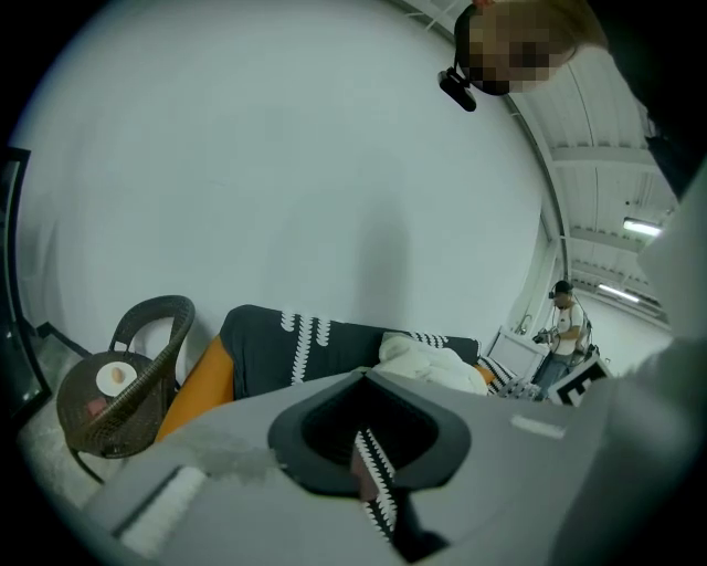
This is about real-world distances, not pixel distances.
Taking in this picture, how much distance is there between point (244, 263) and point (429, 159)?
856 mm

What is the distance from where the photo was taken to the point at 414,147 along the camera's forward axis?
1.875 ft

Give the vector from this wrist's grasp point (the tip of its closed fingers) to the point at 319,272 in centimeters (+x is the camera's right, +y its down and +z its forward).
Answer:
(-14.8, -10.4, 47.1)

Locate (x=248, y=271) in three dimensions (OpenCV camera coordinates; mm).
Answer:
(-368, -51, 491)

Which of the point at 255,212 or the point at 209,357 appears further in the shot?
the point at 255,212

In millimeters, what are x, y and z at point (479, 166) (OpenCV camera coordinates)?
(707, -708, 722)

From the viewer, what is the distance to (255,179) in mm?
425

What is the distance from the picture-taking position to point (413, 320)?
802 millimetres

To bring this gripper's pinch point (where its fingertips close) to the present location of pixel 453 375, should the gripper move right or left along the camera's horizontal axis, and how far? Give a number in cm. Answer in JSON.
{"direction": "right", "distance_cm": 37.8}

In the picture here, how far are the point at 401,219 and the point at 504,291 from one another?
1181 millimetres

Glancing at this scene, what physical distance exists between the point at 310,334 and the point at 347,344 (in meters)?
0.144

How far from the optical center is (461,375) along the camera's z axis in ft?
1.957

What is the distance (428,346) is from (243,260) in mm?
825

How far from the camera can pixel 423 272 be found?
746mm

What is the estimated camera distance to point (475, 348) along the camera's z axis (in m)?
1.017

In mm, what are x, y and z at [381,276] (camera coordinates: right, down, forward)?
(91, -41, 673)

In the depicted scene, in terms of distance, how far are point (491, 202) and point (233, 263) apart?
136.2cm

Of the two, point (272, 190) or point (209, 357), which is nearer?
point (209, 357)

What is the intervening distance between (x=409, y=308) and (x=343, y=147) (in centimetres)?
72.6

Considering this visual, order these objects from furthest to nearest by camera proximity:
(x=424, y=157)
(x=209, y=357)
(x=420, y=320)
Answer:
1. (x=420, y=320)
2. (x=424, y=157)
3. (x=209, y=357)

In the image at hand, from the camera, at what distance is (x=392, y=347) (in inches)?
24.64

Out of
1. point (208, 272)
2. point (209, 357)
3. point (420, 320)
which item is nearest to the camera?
point (209, 357)

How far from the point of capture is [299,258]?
0.543 metres

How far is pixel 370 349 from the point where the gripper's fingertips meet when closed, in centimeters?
57.5

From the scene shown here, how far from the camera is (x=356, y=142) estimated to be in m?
0.495

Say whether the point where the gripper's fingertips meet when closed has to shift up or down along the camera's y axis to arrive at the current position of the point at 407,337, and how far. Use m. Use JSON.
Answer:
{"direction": "down", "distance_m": 0.163}

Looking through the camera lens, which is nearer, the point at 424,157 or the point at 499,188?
the point at 424,157
